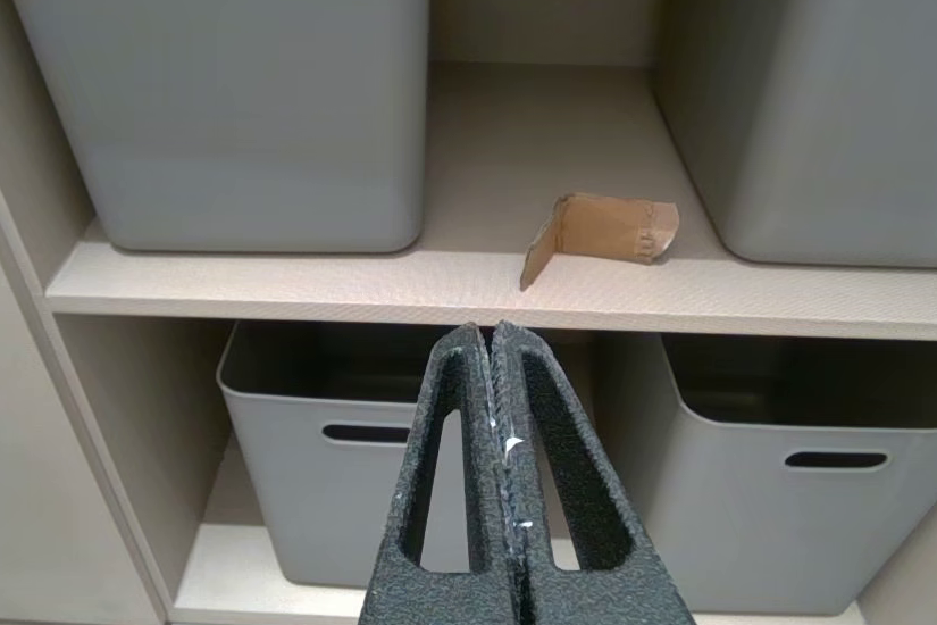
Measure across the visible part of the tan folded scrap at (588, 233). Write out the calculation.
Real size ≈ 10.9 cm
Edges: (529, 245), (678, 215)
Size in pixels = √((678 − 529)² + (245 − 215)²) = 152 px
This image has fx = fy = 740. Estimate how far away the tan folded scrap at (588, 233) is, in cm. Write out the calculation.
Distance from the camera = focal length × real size ÷ size in pixels = 740 × 10.9 ÷ 152 = 53.1 cm
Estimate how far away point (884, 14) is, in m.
0.402
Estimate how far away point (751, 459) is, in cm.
58.8
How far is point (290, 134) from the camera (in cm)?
46.2
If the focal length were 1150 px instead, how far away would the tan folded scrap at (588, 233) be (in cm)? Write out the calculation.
Distance from the camera = focal length × real size ÷ size in pixels = 1150 × 10.9 ÷ 152 = 82.5 cm
